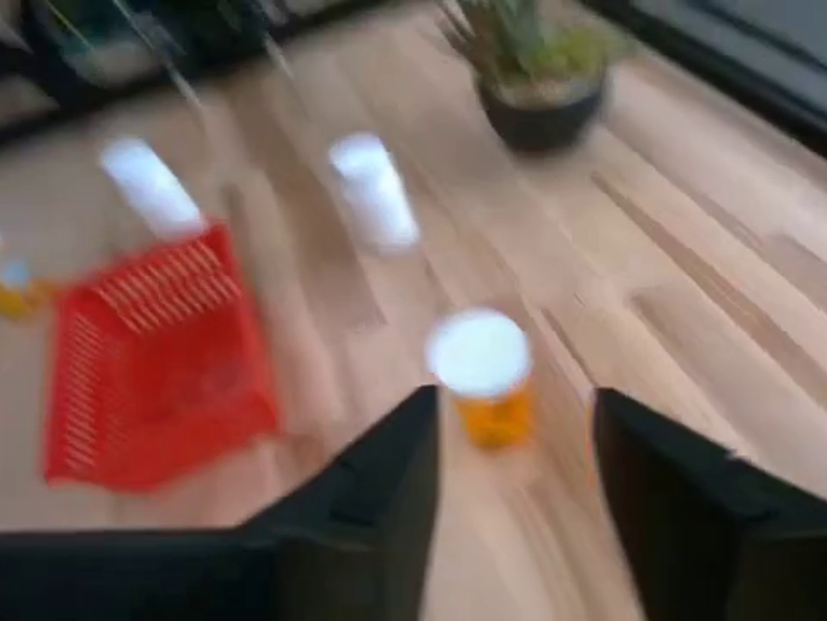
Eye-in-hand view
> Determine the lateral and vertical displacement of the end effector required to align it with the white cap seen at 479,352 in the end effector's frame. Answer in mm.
6mm left / 50mm down.
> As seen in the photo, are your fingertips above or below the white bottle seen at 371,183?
Below.
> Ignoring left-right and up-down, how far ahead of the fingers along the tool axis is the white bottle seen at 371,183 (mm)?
Roughly 266mm.
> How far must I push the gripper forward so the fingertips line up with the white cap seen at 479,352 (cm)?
Roughly 13.4cm.
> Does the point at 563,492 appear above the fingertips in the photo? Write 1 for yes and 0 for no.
0.
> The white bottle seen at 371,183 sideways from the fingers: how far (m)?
0.074m left.
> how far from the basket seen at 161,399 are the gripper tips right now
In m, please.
Roughly 0.317m.
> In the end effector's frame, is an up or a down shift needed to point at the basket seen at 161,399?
Down.
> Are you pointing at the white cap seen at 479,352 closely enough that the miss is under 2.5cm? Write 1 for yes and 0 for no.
0
